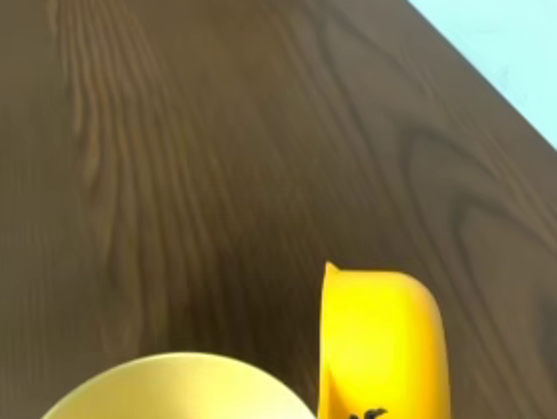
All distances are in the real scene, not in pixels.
spatial distance the point at (85, 182) to the point at (485, 129): 313 mm
the point at (391, 11) to the point at (256, 297) depth separation: 279 mm
more distant: the point at (475, 329) or the point at (115, 174): the point at (115, 174)
the point at (85, 182) depth estimate: 471 mm
camera-to-point at (389, 180) distance: 481 mm
